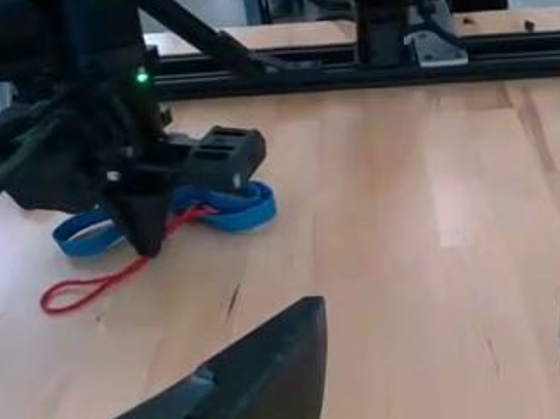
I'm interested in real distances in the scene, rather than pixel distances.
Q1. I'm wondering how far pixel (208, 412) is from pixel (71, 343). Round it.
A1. 35 cm

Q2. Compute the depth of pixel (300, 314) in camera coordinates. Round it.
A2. 10 cm

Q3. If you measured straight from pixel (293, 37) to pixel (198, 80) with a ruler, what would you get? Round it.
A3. 16 cm

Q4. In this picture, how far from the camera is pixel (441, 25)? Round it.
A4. 59 cm

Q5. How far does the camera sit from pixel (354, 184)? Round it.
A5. 47 cm

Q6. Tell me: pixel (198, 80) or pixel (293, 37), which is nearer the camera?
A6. pixel (198, 80)

